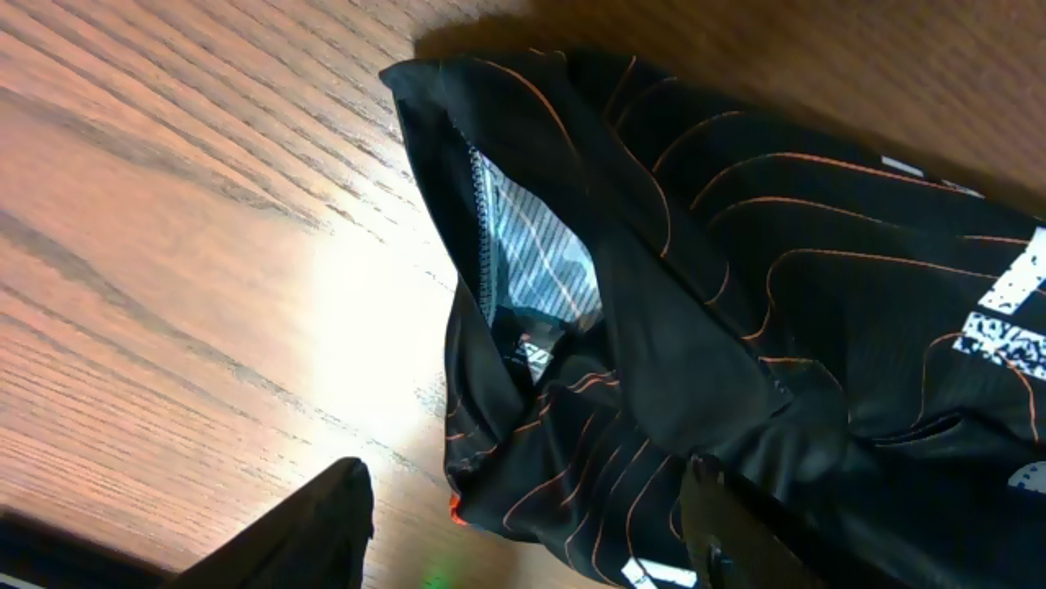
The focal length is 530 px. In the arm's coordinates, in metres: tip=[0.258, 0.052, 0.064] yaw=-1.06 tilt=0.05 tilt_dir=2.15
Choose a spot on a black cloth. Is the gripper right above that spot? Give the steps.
Black cloth: at (847, 386)
Spot straight below the gripper: (535, 302)
Error right in the picture ≈ 0.096 m
Error up in the picture ≈ -0.022 m
Picture right, in the arm's axes = (cos(yaw), sin(yaw)) = (cos(-1.06), sin(-1.06)) = (0.489, -0.872)
Picture up, in the arm's axes = (-sin(yaw), cos(yaw)) = (0.872, 0.489)
Move = error right × picture right + error up × picture up = 0.096 × (0.489, -0.872) + (-0.022) × (0.872, 0.489) = (0.028, -0.094) m
Target = tip + move = (0.258, 0.052) + (0.028, -0.094) = (0.286, -0.042) m
Distance to move = √(0.028² + (-0.094)²) = 0.098 m
Lined up (within 0.02 m)? 0.098 ≥ 0.02, so no
